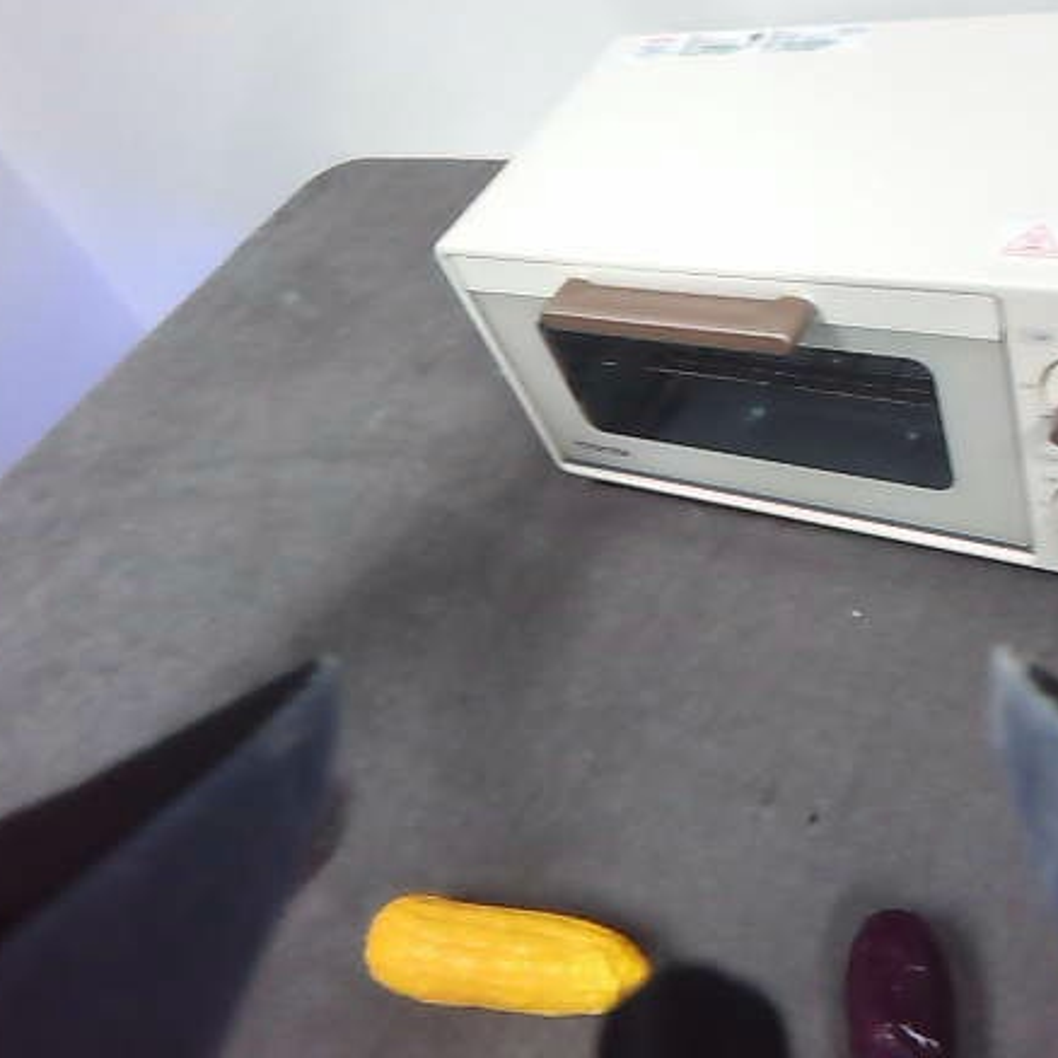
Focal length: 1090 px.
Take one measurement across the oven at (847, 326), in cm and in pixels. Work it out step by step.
Actual span ≈ 26.5 cm
Edge pixels: (841, 528), (857, 26)
Span in the image = √((857 − 841)² + (528 − 26)²) = 502 px
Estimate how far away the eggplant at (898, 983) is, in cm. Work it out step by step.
Actual span ≈ 4.2 cm
Edge pixels: (844, 983), (952, 983)
Span in the image = 952 − 844 = 108 px
Depth = focal length × actual span ÷ span in the image = 1090 × 4.2 ÷ 108 = 42.4 cm
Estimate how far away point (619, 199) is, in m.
0.537
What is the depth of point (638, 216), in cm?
52.2
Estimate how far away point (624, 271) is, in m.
0.505
